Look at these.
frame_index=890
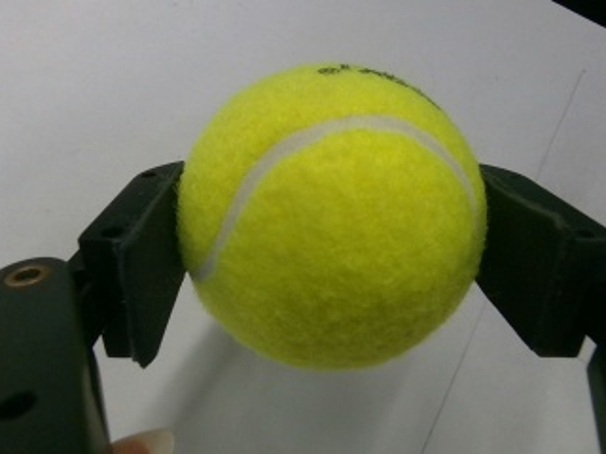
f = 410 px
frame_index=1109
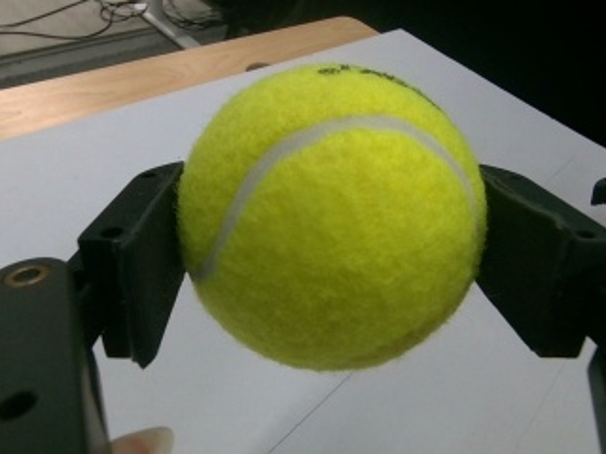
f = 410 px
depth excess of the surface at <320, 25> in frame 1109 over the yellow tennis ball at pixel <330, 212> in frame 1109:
57.0 centimetres.
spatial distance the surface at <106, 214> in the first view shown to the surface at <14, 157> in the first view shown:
11.7 centimetres.
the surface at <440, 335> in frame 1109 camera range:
27.5 centimetres.
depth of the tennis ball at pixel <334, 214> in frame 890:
5.9 centimetres.
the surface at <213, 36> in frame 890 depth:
21.7 centimetres.
